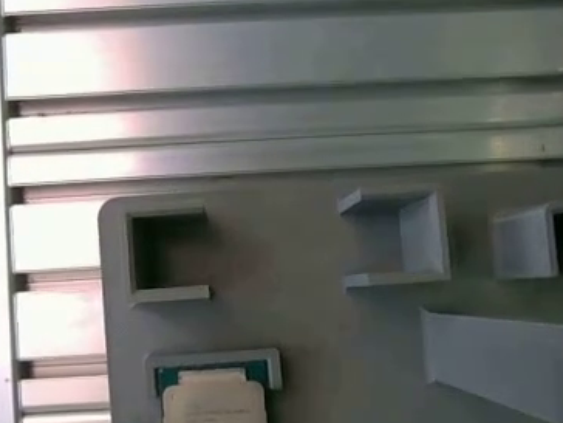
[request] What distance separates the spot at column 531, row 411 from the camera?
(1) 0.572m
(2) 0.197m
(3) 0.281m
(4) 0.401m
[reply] 2
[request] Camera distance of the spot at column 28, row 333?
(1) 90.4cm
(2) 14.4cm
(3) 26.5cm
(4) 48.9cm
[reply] 3
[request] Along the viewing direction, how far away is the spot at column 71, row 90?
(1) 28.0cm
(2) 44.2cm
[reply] 1
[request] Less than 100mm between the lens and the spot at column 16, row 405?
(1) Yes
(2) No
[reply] 2
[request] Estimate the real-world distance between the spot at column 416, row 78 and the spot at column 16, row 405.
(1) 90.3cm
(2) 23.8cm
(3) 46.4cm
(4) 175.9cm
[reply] 2
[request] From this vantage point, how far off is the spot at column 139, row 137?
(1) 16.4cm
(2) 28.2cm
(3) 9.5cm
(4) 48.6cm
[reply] 2
